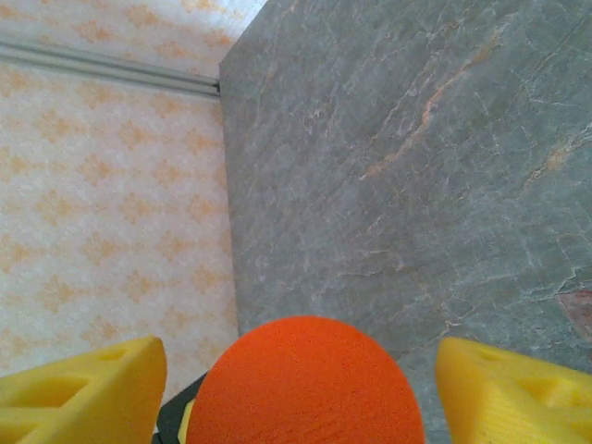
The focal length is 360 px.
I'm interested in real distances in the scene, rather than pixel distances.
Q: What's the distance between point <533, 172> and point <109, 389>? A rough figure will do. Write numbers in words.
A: Eleven inches
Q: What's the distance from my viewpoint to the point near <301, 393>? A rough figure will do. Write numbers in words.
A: Three inches
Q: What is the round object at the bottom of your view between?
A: Your two yellow gripper fingers
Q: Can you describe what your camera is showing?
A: A rounded orange-red object sits between your yellow gripper fingers, with a grey-green marbled surface and a pale wall or panel with an orange floral pattern behind.
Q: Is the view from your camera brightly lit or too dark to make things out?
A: Brightly lit
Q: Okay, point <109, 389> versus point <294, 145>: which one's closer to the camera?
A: Point <109, 389>
